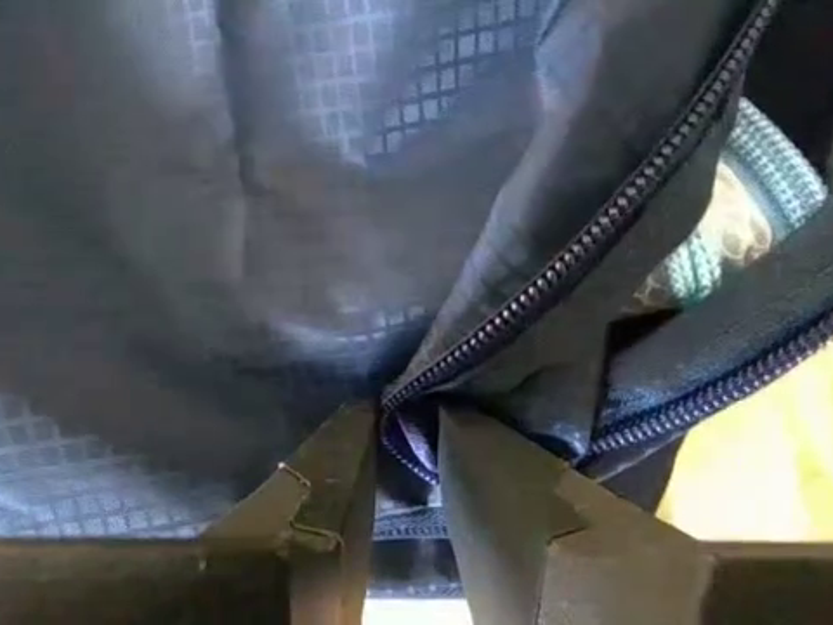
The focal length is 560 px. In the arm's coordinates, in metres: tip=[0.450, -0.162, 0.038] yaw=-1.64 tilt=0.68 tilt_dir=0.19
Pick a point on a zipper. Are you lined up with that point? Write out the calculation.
Zipper: at (394, 443)
Going straight down, the gripper lands at: (408, 415)
Gap right in the picture ~ -0.002 m
Gap up in the picture ~ -0.006 m
Picture right, in the arm's axes = (cos(yaw), sin(yaw)) = (cos(-1.64), sin(-1.64)) = (-0.069, -0.998)
Picture up, in the arm's axes = (-sin(yaw), cos(yaw)) = (0.998, -0.069)
Move = gap right * picture right + gap up * picture up = -0.002 * (-0.069, -0.998) + (-0.006) * (0.998, -0.069) = (-0.006, 0.002) m
Goal = tip + move = (0.450, -0.162) + (-0.006, 0.002) = (0.444, -0.160) m
Distance to move = sqrt((-0.006)**2 + 0.002**2) = 0.006 m
Lined up (within 0.02 m)? 0.006 < 0.02, so yes
